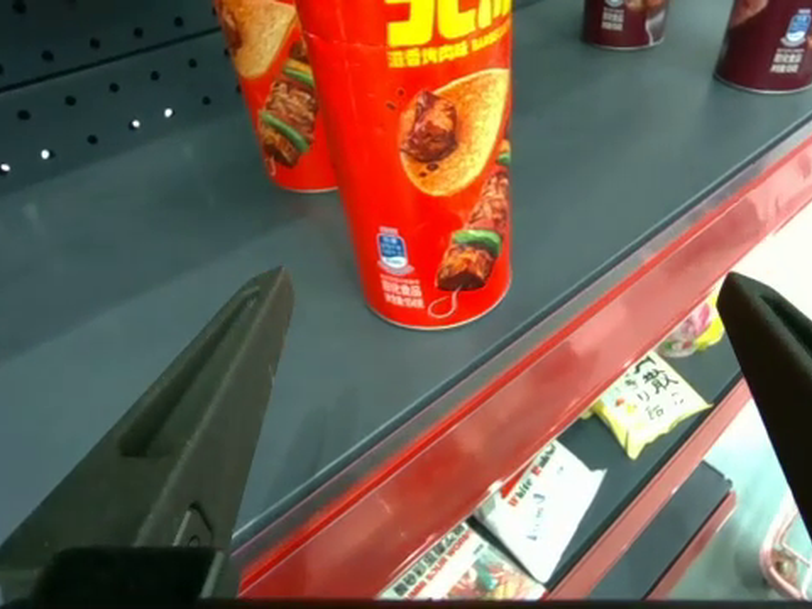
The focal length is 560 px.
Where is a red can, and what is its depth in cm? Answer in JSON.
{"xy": [410, 56], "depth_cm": 15.6}
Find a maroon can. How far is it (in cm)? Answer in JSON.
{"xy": [779, 34], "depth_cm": 35.3}
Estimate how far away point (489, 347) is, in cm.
22.5
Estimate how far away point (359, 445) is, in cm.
19.5
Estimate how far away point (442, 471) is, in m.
0.20
